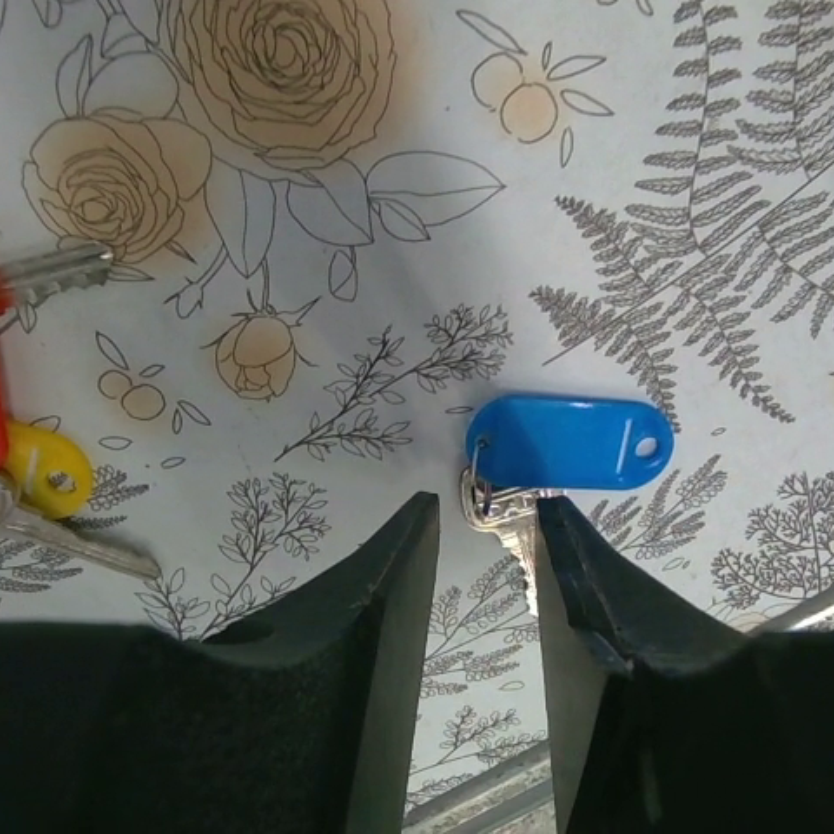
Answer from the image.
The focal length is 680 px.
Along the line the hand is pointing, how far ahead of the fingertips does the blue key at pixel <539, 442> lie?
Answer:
around 1.4cm
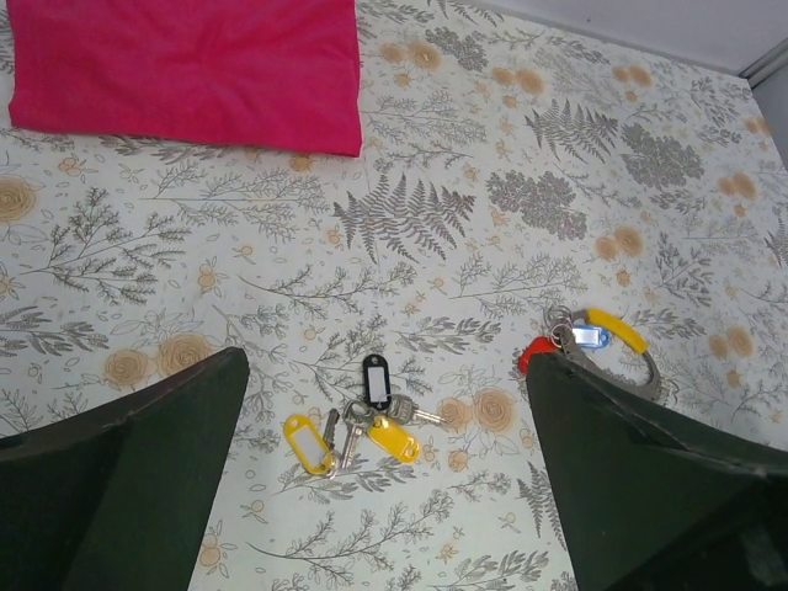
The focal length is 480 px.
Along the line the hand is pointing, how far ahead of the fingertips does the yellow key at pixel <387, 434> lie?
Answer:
around 8.4cm
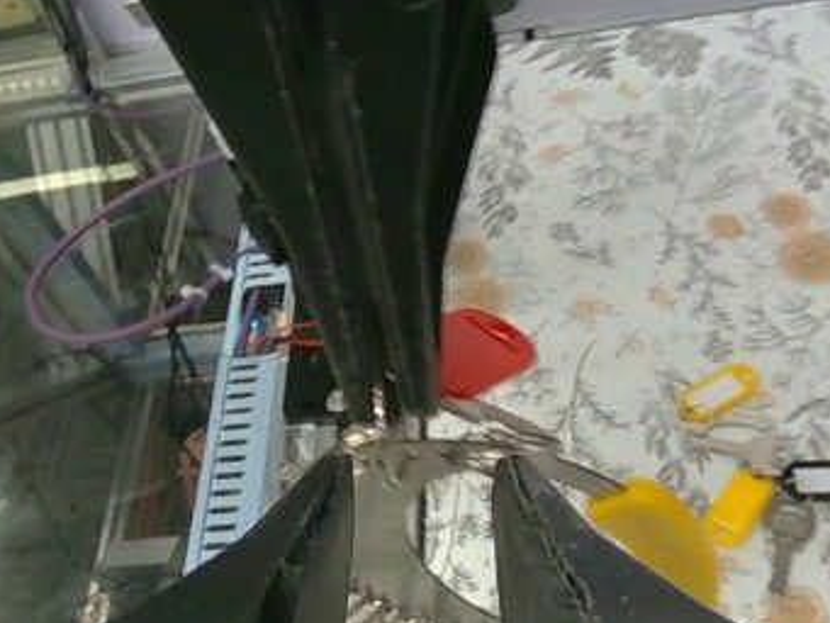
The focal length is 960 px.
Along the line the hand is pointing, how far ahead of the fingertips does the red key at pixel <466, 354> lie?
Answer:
around 3.7cm
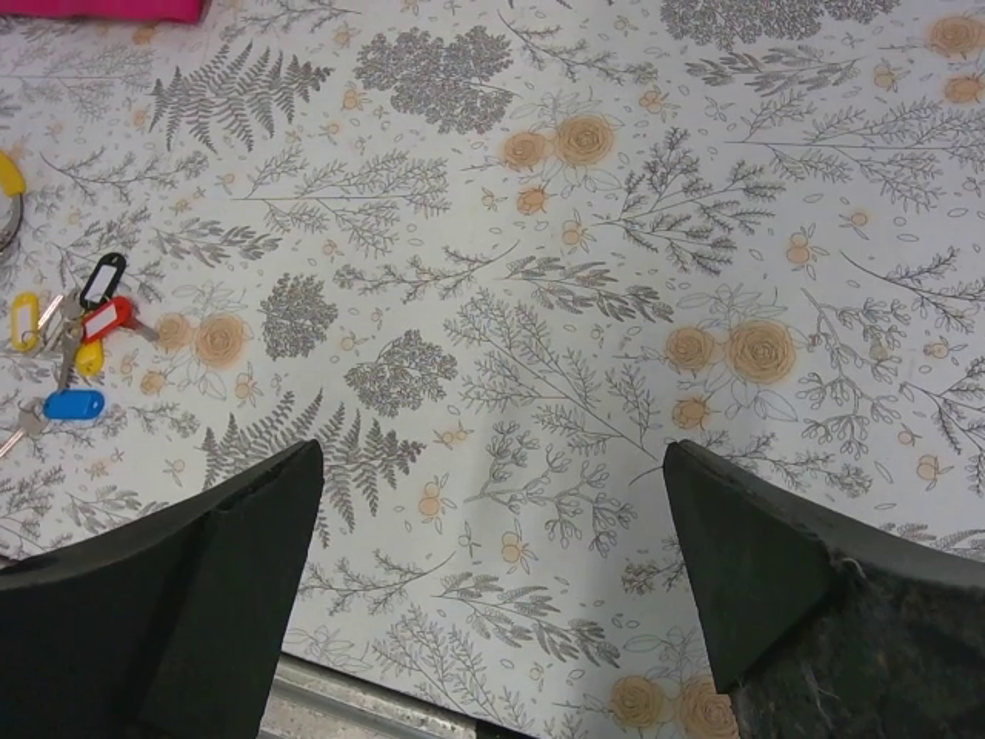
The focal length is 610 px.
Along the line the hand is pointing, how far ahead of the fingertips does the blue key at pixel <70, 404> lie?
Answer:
around 17.8cm
